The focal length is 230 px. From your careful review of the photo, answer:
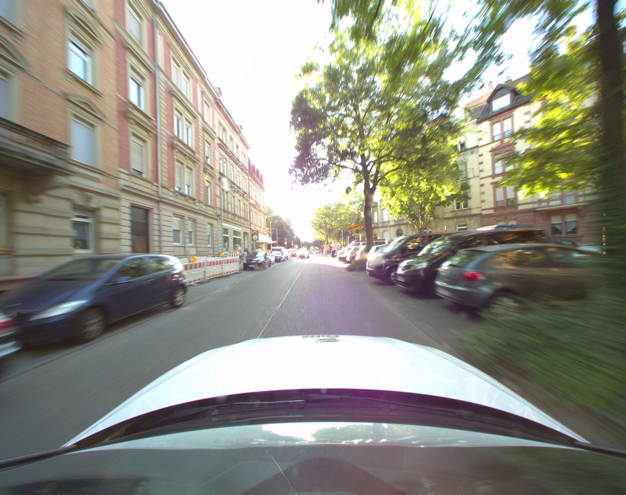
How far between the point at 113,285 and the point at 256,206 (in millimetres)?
32437

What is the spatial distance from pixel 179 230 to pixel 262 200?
26.0m

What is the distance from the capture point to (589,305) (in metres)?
2.68

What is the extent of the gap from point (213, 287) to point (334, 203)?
45626 millimetres

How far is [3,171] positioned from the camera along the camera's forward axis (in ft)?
23.0

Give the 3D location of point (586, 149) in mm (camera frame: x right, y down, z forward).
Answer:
(3223, -1146, 2801)

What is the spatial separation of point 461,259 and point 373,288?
3552 mm

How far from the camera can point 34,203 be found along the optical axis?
7.75 metres

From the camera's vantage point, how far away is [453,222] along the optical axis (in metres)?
30.6

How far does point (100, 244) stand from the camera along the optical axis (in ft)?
33.9

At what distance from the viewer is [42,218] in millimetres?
8009

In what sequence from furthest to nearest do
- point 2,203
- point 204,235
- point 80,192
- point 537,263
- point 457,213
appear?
point 457,213 → point 204,235 → point 80,192 → point 2,203 → point 537,263

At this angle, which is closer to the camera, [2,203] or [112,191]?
[2,203]

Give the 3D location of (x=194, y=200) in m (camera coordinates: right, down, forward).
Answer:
(-9.46, -3.49, 17.98)

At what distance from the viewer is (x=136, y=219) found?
41.8 feet

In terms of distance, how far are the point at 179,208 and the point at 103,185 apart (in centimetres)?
558

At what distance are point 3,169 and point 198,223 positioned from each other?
1166 cm

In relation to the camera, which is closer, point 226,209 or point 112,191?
point 112,191

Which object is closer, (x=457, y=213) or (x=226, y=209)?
(x=226, y=209)

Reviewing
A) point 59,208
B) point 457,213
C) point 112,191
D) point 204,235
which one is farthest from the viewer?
point 457,213

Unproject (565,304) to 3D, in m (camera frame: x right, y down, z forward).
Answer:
(3.22, 0.75, 3.04)

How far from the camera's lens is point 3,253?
7027mm

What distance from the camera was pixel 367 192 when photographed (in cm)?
1476
